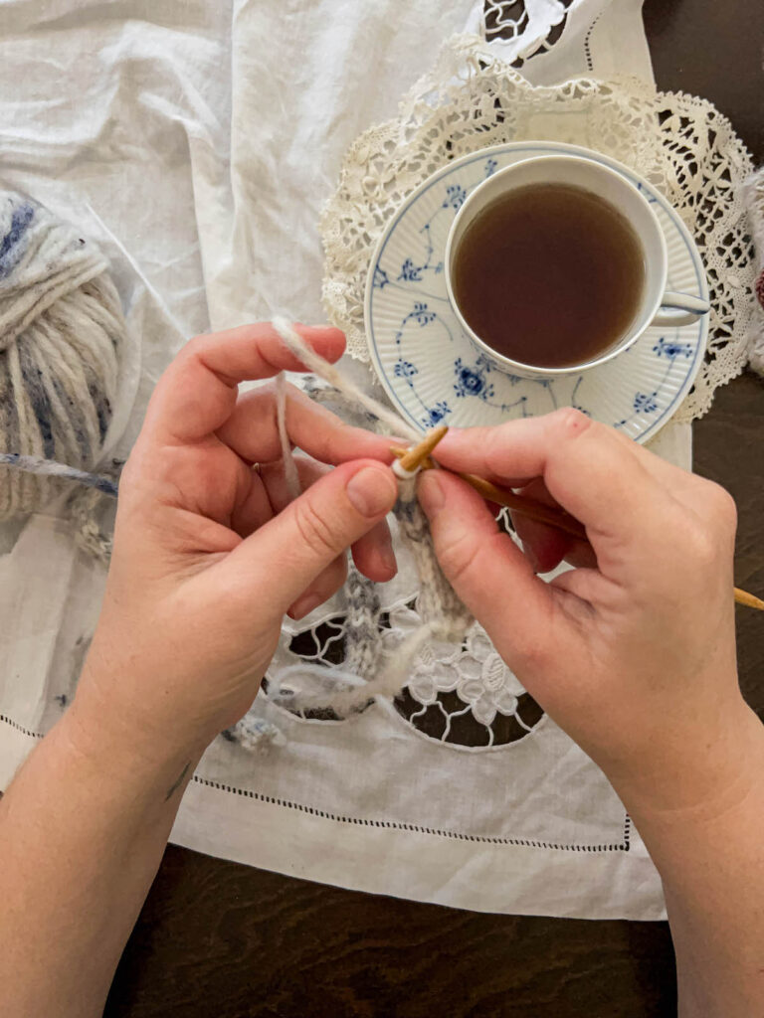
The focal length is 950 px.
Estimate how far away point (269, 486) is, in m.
0.388
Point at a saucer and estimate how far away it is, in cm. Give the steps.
Location: (469, 374)
Edge pixels: (368, 285), (697, 368)
Apparent size = √((697 − 368)² + (368 − 285)²) = 339 px
True size ≈ 14.1 cm
Distance from the camera = focal length × true size ÷ apparent size = 950 × 14.1 ÷ 339 = 39.5 cm
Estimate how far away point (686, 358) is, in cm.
39.0
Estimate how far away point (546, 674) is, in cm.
30.9
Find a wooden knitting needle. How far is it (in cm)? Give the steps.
Location: (504, 496)
Edge pixels: (390, 447), (586, 533)
Apparent size = √((586 − 390)² + (533 − 447)²) = 214 px
True size ≈ 7.5 cm
Distance from the camera = focal length × true size ÷ apparent size = 950 × 7.5 ÷ 214 = 33.3 cm
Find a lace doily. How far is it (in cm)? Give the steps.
Location: (559, 115)
Edge pixels: (348, 152), (743, 207)
Apparent size = √((743 − 348)² + (207 − 152)²) = 399 px
True size ≈ 16.9 cm
Distance from the camera = focal length × true size ÷ apparent size = 950 × 16.9 ÷ 399 = 40.2 cm
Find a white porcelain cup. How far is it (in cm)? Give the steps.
Location: (629, 209)
Edge pixels: (479, 184), (687, 323)
Apparent size = √((687 − 479)² + (323 − 184)²) = 250 px
True size ≈ 9.8 cm
Distance from the camera = focal length × true size ÷ apparent size = 950 × 9.8 ÷ 250 = 37.2 cm
